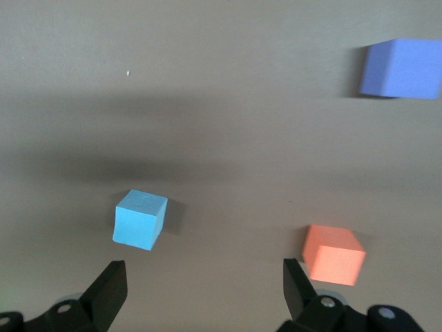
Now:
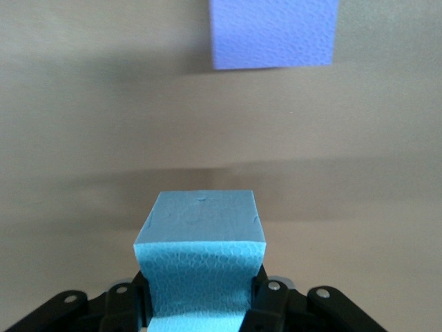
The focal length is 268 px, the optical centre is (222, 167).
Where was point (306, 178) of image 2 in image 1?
[395, 163]
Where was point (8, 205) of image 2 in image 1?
[206, 164]
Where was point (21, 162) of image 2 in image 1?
[227, 138]
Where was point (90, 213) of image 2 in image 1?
[257, 174]
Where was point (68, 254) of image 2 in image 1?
[230, 203]
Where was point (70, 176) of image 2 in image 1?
[254, 149]
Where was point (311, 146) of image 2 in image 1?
[401, 144]
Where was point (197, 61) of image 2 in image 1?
[350, 91]
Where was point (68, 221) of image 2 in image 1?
[240, 179]
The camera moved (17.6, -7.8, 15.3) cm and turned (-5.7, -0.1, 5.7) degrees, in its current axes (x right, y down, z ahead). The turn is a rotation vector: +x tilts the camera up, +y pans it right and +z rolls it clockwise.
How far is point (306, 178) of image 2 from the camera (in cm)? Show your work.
Match in image 1: (395, 163)
Lens distortion: small
Corrected for the turn = (395, 163) rotated by (5.7, 0.1, -5.7) degrees = (395, 119)
Disparity in x = 395 - 306 = 89 px
Pixels from centre = 395 - 222 = 173 px
Depth = (focal length · move right - pixels from centre · move ahead) / disparity = (268 · 17.6 - 173 · 15.3) / 89 = (4716.8 - 2646.9) / 89 = 2069.9 / 89 = 23.3 cm
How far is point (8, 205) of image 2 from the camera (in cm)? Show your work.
Match in image 1: (206, 164)
Lens distortion: small
Corrected for the turn = (206, 164) rotated by (5.7, 0.1, -5.7) degrees = (205, 139)
Disparity in x = 205 - 8 = 197 px
Pixels from centre = 205 - 222 = -17 px
Depth = (focal length · move right - pixels from centre · move ahead) / disparity = (268 · 17.6 - (-17) · 15.3) / 197 = (4716.8 - (-260.1)) / 197 = 4976.9 / 197 = 25.3 cm
